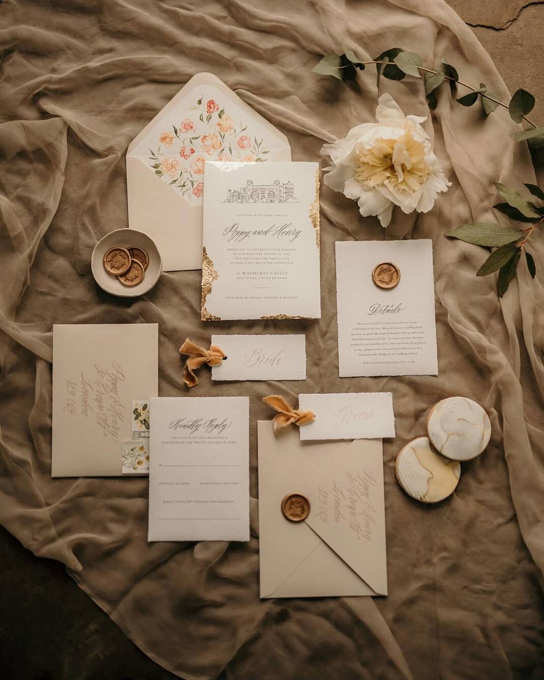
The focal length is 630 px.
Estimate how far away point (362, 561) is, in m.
0.649
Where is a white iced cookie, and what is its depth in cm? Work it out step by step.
Pixel: (458, 428)
Edge pixels: (435, 404), (481, 451)
Span in pixels = sqrt((481 - 435)^2 + (451 - 404)^2) = 66 px
Actual span: about 6.7 cm
Distance = focal length * actual span / span in pixels = 630 * 6.7 / 66 = 64.0 cm
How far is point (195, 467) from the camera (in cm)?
65.9
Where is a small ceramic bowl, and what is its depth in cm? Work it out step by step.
Pixel: (126, 243)
Edge pixels: (90, 260), (162, 264)
Span in pixels = sqrt((162 - 90)^2 + (264 - 260)^2) = 72 px
Actual span: about 7.6 cm
Distance = focal length * actual span / span in pixels = 630 * 7.6 / 72 = 66.5 cm
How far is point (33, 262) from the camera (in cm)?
68.0
